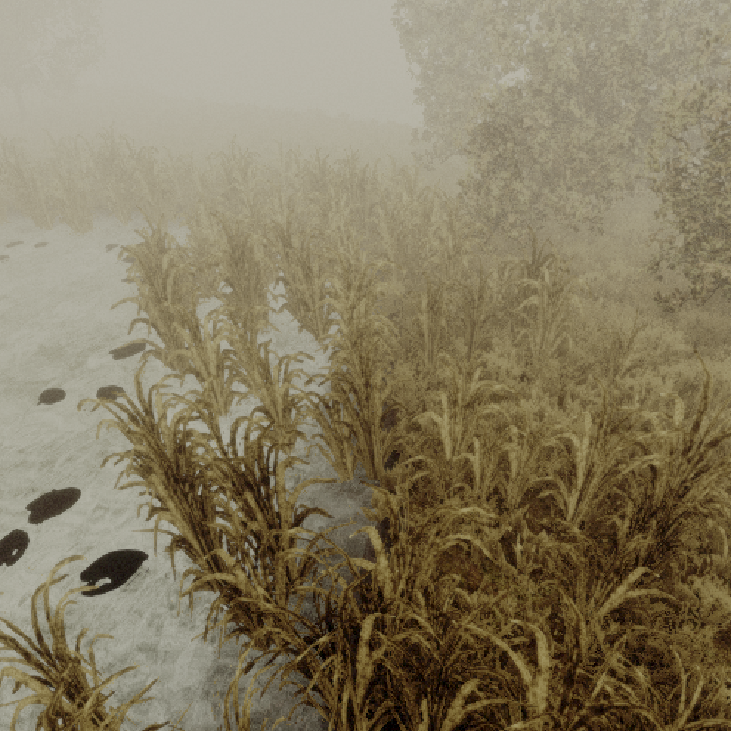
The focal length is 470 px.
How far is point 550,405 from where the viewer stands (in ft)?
19.3

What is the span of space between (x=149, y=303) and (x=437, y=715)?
18.3ft

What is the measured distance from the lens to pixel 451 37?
1154 centimetres

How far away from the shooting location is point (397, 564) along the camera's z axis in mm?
3098

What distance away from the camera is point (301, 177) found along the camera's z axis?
34.5 feet

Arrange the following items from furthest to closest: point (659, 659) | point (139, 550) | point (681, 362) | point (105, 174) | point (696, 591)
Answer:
1. point (105, 174)
2. point (681, 362)
3. point (139, 550)
4. point (696, 591)
5. point (659, 659)

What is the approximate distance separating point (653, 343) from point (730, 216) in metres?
1.92

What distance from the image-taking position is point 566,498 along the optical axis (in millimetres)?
4509

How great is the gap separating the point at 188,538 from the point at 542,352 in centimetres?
500

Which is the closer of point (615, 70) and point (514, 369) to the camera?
point (514, 369)

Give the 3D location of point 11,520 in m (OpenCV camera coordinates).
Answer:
(-3.86, 1.67, 5.22)

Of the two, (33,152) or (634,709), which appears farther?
(33,152)

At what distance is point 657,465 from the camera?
3.61m

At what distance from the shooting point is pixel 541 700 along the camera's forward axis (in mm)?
2471

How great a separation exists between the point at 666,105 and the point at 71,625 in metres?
9.08

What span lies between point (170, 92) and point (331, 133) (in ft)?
110

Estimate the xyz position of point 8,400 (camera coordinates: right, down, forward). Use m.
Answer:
(-5.15, 0.49, 6.82)

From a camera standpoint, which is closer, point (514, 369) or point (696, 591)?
point (696, 591)

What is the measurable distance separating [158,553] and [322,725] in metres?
2.29

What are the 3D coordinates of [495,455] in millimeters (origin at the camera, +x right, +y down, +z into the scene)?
(1201, 817, 4425)

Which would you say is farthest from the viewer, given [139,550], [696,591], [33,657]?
[139,550]

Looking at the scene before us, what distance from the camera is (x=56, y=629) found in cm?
306
